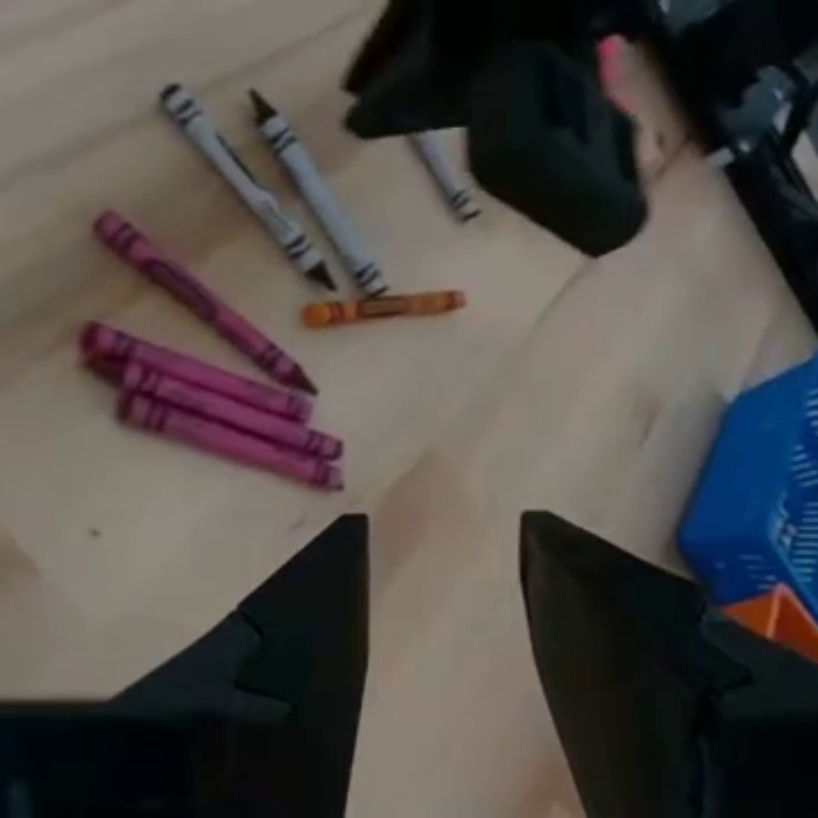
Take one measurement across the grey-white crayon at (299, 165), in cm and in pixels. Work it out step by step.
Actual size ≈ 9.1 cm
Edges: (254, 92), (380, 295)
Size in pixels = √((380 − 254)² + (295 − 92)²) = 239 px
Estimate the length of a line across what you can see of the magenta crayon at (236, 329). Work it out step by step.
Actual size ≈ 9.1 cm
Edges: (97, 218), (314, 391)
Size in pixels = √((314 − 97)² + (391 − 218)²) = 278 px
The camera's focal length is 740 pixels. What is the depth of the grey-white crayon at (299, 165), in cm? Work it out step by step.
Distance = focal length × actual size ÷ size in pixels = 740 × 9.1 ÷ 239 = 28.2 cm
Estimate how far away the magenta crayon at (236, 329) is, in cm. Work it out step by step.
Distance = focal length × actual size ÷ size in pixels = 740 × 9.1 ÷ 278 = 24.2 cm
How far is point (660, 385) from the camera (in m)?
0.416
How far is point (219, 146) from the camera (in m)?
0.265
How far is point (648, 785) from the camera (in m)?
0.064
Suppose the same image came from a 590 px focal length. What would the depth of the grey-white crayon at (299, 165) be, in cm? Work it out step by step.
Distance = focal length × actual size ÷ size in pixels = 590 × 9.1 ÷ 239 = 22.5 cm
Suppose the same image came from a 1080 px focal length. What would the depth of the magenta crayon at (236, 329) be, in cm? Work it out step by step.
Distance = focal length × actual size ÷ size in pixels = 1080 × 9.1 ÷ 278 = 35.4 cm
